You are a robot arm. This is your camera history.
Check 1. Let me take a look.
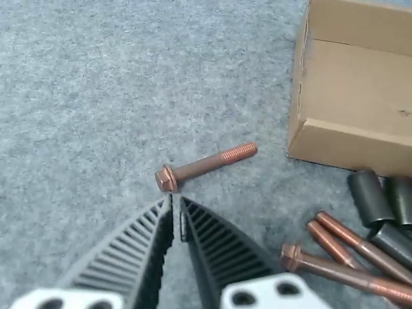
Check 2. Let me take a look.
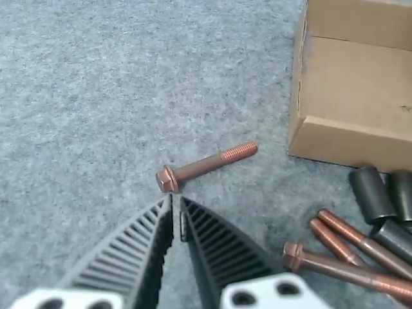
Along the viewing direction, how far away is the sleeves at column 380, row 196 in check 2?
17.6 centimeters

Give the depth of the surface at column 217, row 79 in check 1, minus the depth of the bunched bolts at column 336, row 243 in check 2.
7.2 centimeters

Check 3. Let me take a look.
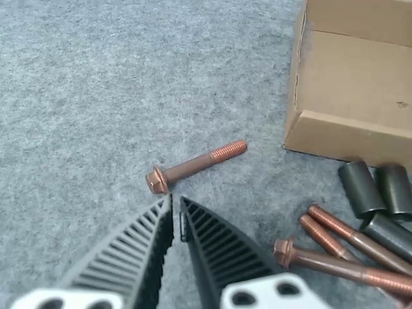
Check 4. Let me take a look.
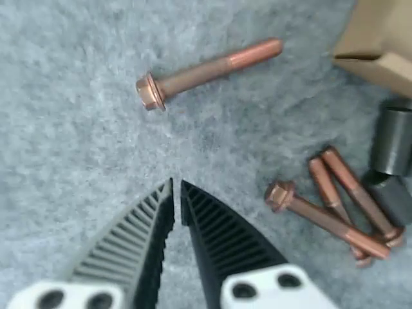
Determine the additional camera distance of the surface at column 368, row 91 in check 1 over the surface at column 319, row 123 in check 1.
7.0 centimeters

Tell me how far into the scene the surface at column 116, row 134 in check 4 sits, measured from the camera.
15.0 centimeters

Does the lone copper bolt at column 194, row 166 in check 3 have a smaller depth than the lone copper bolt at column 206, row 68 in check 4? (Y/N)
N

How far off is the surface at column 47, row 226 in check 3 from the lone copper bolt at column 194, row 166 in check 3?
9.4 centimeters

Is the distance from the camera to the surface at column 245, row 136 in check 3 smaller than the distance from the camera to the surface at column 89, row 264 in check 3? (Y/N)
N

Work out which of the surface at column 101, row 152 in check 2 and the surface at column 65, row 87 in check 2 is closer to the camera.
The surface at column 101, row 152 in check 2

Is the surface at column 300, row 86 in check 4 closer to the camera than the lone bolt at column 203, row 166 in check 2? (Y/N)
Y

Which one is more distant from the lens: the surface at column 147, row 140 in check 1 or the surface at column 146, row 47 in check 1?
The surface at column 146, row 47 in check 1

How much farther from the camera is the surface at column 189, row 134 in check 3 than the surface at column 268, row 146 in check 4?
4.8 centimeters

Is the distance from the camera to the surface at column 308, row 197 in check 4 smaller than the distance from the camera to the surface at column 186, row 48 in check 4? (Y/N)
N

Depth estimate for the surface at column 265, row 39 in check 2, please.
27.0 centimeters

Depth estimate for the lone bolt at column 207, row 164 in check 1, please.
19.1 centimeters

